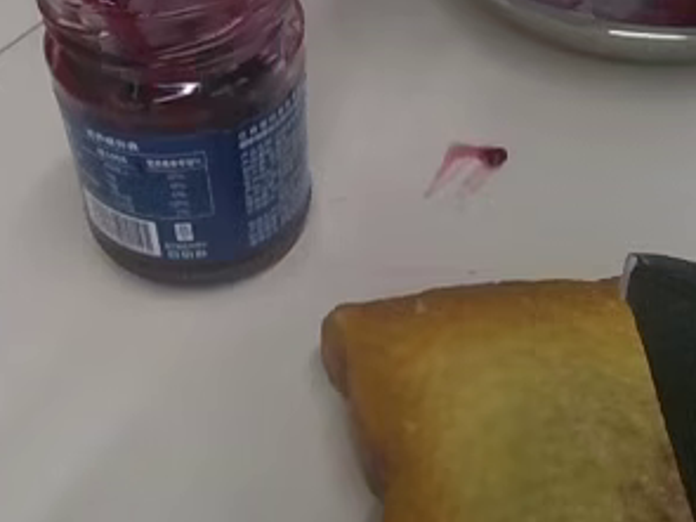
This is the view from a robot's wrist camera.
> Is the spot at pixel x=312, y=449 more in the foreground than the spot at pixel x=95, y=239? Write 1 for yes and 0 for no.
1
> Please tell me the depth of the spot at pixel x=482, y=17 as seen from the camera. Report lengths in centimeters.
30.1
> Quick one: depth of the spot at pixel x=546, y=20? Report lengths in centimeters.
26.8
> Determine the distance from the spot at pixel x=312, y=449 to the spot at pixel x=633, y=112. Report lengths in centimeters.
14.0
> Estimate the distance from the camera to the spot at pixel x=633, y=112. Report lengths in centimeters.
27.1
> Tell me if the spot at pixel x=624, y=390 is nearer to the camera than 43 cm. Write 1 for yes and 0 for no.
1
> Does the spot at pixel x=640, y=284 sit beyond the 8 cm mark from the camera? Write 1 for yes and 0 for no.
1
